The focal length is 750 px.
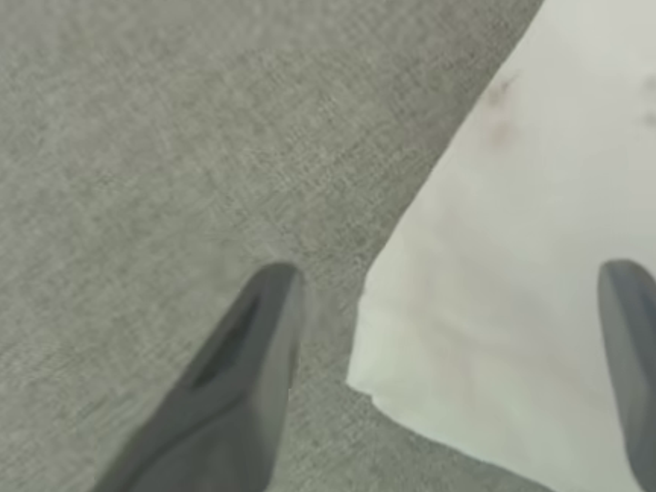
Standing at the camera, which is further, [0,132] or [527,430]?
[0,132]

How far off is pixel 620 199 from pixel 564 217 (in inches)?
0.45

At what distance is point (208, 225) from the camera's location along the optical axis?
0.17 m

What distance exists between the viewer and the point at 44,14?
0.616ft

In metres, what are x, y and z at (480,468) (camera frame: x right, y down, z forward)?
(0.030, 0.045, 0.147)

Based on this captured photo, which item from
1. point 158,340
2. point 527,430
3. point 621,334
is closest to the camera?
point 621,334

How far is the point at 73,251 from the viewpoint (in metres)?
0.18

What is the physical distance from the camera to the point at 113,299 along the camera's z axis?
0.17 metres

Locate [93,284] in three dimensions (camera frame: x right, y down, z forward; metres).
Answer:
(-0.051, 0.008, 0.177)

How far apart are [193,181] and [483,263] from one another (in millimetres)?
67

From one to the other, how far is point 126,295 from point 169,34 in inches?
2.32

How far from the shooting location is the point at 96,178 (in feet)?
0.59

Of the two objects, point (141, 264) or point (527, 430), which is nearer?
point (527, 430)

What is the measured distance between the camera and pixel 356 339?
0.15 meters

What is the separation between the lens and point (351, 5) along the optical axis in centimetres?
16.1

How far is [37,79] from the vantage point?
187 millimetres

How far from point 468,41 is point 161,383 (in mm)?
98

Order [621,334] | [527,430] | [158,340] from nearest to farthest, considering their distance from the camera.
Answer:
1. [621,334]
2. [527,430]
3. [158,340]

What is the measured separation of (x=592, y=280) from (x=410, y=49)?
0.06 meters

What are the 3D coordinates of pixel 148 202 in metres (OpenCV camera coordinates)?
(-0.039, -0.010, 0.174)

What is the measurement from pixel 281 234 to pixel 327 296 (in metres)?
0.02

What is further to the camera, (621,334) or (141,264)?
(141,264)

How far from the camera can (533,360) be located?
0.14m
